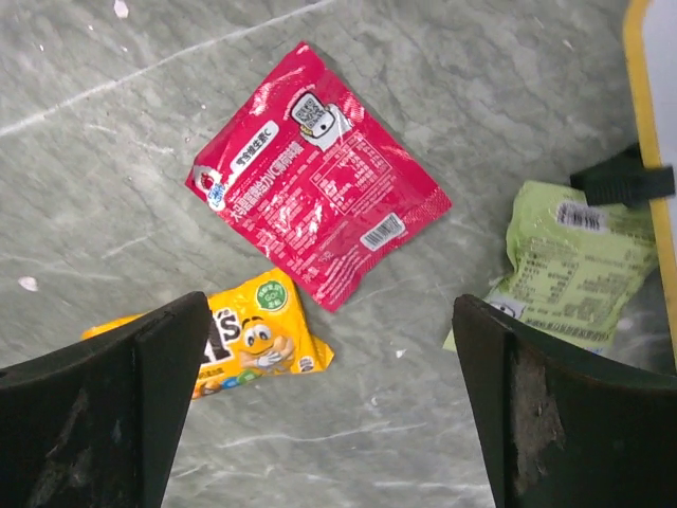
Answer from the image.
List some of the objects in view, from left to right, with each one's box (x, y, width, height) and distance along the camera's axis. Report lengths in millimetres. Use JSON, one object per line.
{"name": "yellow candy packet", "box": [81, 269, 253, 130], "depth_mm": 214}
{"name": "red snack packet", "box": [186, 42, 266, 269], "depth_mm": 201}
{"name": "green snack packet", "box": [484, 181, 173, 172], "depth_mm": 195}
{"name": "black plastic clip", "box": [570, 144, 105, 63], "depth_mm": 168}

